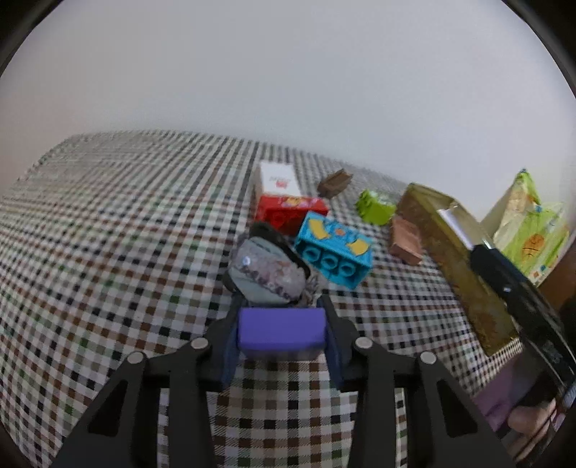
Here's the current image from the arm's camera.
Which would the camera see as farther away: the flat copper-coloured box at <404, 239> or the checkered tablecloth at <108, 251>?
The flat copper-coloured box.
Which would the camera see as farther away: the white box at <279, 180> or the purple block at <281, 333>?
The white box.
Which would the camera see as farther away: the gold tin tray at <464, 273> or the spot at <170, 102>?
The spot at <170, 102>.
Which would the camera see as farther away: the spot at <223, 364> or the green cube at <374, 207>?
The green cube at <374, 207>.
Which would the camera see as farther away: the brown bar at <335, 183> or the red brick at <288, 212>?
The brown bar.
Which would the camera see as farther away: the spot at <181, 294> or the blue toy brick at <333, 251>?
The blue toy brick at <333, 251>.
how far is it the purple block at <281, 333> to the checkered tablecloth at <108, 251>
~148 millimetres.
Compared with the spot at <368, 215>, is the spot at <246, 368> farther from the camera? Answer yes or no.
No.
